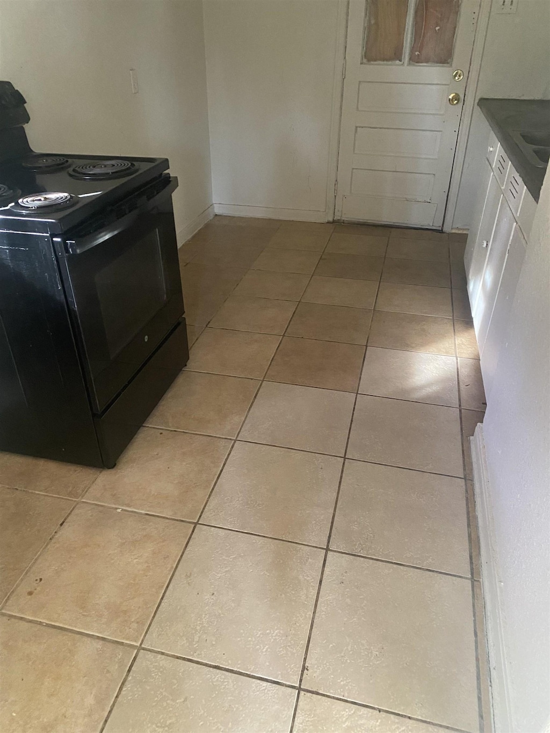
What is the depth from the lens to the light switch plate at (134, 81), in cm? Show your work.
Edges: (132, 69), (135, 94)
Real span across the line of sight ≈ 13.2 cm
Span in pixels = √((135 − 132)² + (94 − 69)²) = 25 px
Focal length ≈ 520 px
Depth = focal length × real span ÷ span in pixels = 520 × 13.2 ÷ 25 = 274.6 cm
